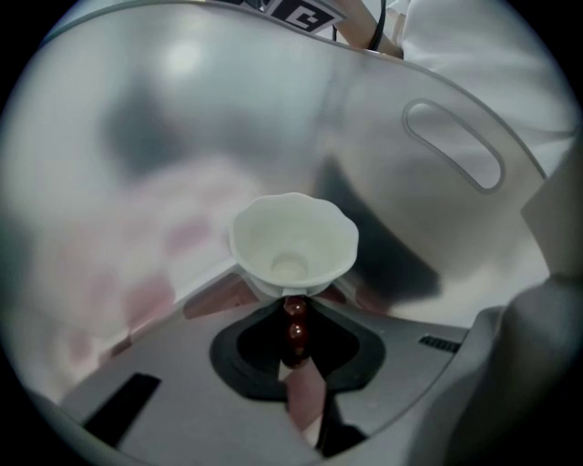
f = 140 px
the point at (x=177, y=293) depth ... 5.3 inches
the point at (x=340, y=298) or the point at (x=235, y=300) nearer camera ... the point at (x=235, y=300)
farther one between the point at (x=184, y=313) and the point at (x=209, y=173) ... the point at (x=209, y=173)
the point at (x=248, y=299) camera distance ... 5.9 inches
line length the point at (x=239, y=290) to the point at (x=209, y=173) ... 9.0 inches
